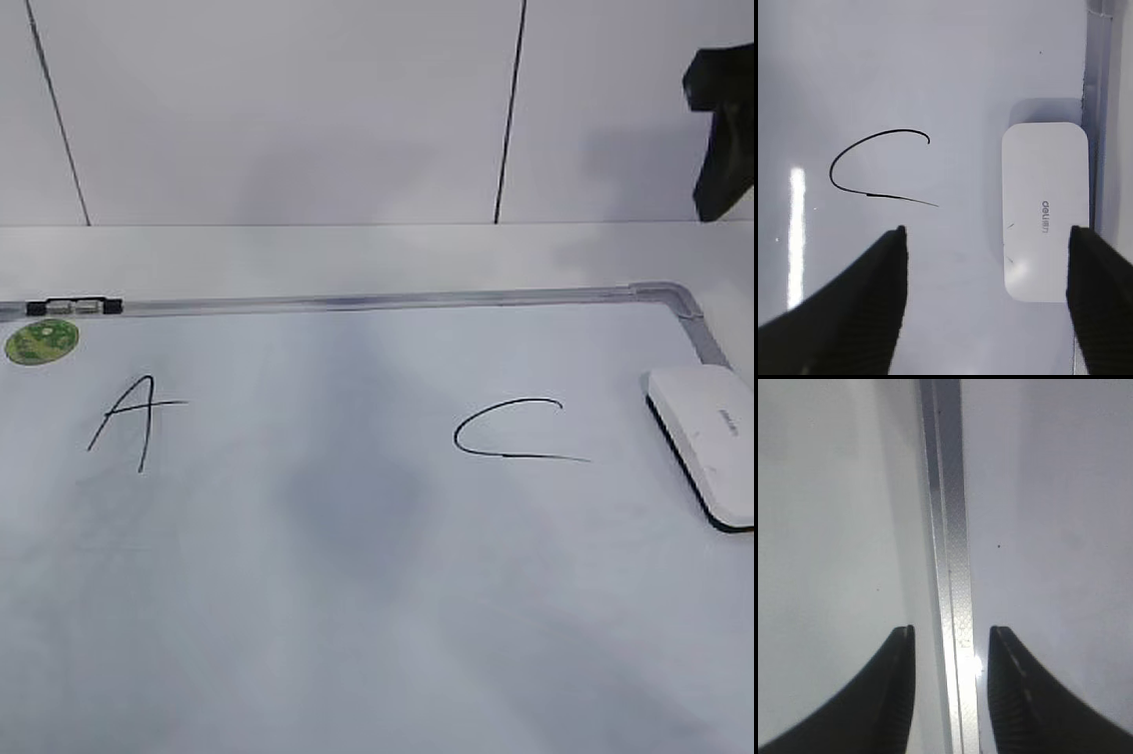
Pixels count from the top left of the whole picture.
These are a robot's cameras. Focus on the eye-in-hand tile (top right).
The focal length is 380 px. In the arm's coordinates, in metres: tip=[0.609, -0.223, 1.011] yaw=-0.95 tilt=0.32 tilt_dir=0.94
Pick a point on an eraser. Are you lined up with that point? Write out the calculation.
Eraser: pixel (1045, 207)
Where the gripper would land: (1003, 181)
Offset right in the picture ~ 0.029 m
Offset up in the picture ~ -0.017 m
Picture right, in the arm's axes = (cos(yaw), sin(yaw)) = (cos(-0.95), sin(-0.95)) = (0.582, -0.813)
Picture up, in the arm's axes = (-sin(yaw), cos(yaw)) = (0.813, 0.582)
Move = offset right * picture right + offset up * picture up = 0.029 * (0.582, -0.813) + (-0.017) * (0.813, 0.582) = (0.003, -0.033) m
Target = tip + move = (0.609, -0.223) + (0.003, -0.033) = (0.612, -0.256) m
Length of the move = sqrt(0.003**2 + (-0.033)**2) = 0.033 m
Lined up (within 0.02 m)? 0.033 >= 0.02, so no
